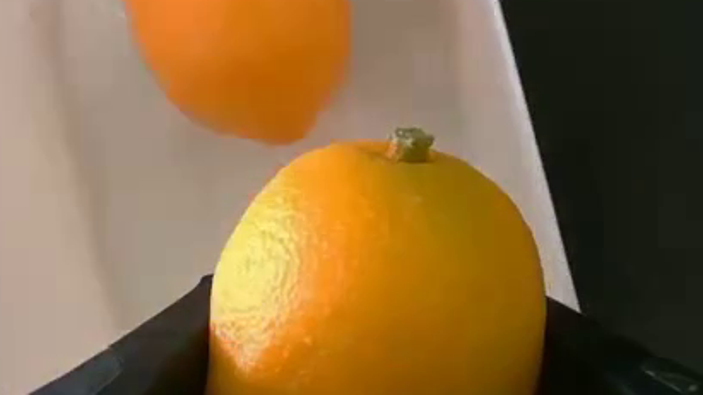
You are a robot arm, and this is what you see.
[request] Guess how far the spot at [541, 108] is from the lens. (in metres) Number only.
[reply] 0.183
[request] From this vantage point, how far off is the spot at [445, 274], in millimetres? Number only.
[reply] 73
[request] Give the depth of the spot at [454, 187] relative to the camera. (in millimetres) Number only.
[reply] 82
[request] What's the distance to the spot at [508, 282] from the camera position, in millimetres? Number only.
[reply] 78
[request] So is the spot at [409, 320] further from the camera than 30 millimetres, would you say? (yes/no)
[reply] yes
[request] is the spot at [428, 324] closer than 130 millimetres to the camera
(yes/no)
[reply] yes
